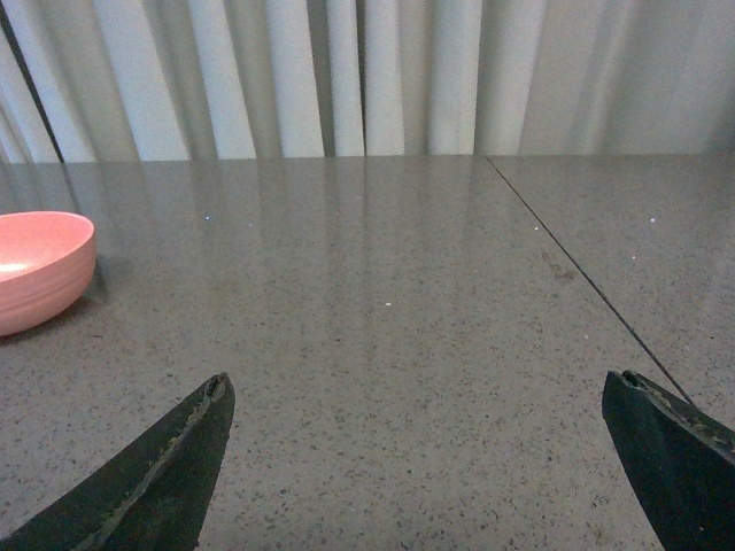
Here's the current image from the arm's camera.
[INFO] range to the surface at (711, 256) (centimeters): 42.1
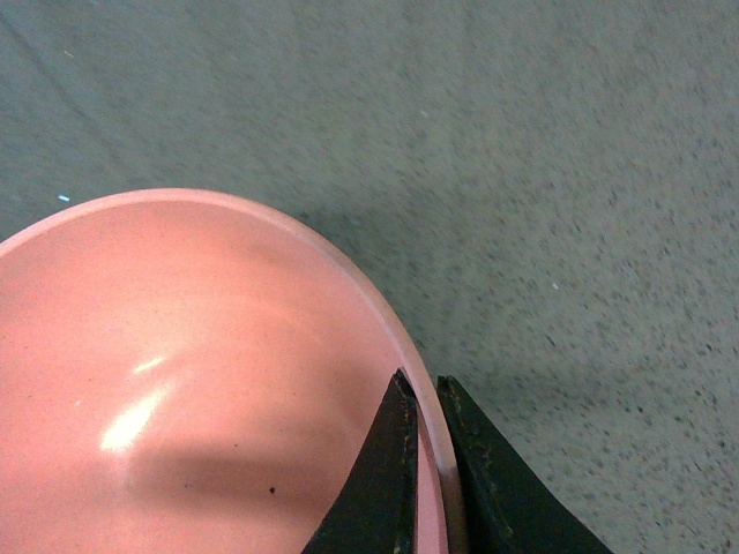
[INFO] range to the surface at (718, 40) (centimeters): 29.1
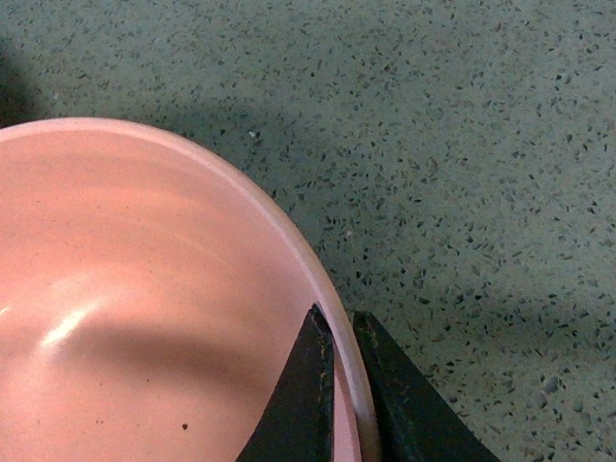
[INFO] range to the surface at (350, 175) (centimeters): 17.2
